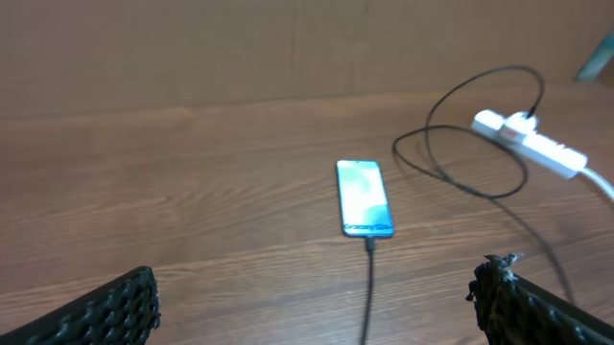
What's the distance from my viewpoint to the point at column 343, row 179? (Unit: millimetres) Roughly is fine. Leave out the unit. Answer: 525
What's the distance from my viewpoint to the point at column 527, row 195? (Unit: millimetres) Roughly is fine. Leave out the unit. Answer: 538
What's the distance from my viewpoint to the point at column 437, row 222? (Unit: millimetres) Roughly is fine. Leave out the unit. Answer: 482
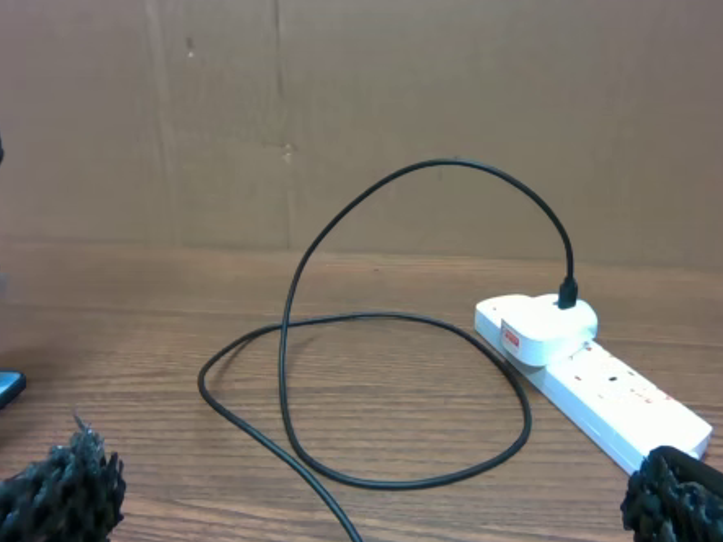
What's the distance from my viewpoint to the point at column 652, row 124? (Unit: millimetres) Roughly is fine. Leave out the unit. Answer: 530
What's the distance from my viewpoint to the point at column 296, row 338? (Unit: millimetres) Roughly is fine. Leave out the unit. Answer: 469
What's the distance from my viewpoint to the point at column 10, row 213? (Unit: millimetres) Roughly is fine. Leave out the unit. Answer: 684
